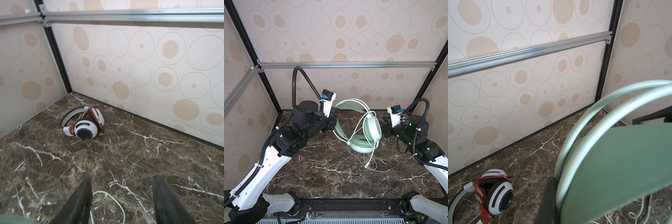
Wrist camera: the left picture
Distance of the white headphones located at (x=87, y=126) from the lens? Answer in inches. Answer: The depth is 20.8 in.
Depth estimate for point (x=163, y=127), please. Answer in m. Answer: About 0.585 m from the camera.
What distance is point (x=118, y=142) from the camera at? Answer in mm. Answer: Point (x=118, y=142) sits about 555 mm away.
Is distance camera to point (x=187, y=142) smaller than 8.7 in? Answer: No.
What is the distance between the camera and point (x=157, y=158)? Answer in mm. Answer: It's 479 mm away.
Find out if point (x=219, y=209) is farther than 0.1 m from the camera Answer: Yes.
